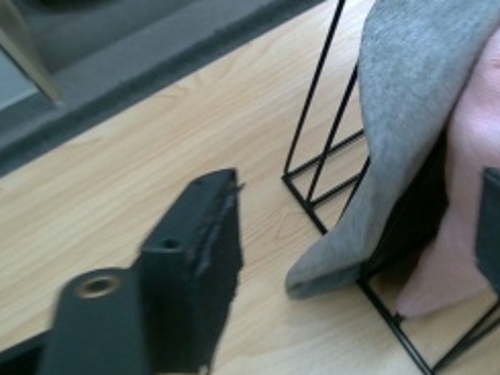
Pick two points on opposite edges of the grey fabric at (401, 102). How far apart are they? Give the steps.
Real size ≈ 3.3 cm
Opposite edges: (360, 78), (443, 126)
Apparent size = √((443 - 360)² + (126 - 78)²) = 96 px
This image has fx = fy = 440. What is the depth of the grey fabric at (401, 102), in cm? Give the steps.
Depth = focal length × real size / apparent size = 440 × 3.3 / 96 = 15.1 cm
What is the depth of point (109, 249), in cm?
30.4
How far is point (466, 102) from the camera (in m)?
0.143
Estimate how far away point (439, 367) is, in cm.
23.4
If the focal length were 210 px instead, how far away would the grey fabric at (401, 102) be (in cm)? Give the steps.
Depth = focal length × real size / apparent size = 210 × 3.3 / 96 = 7.2 cm
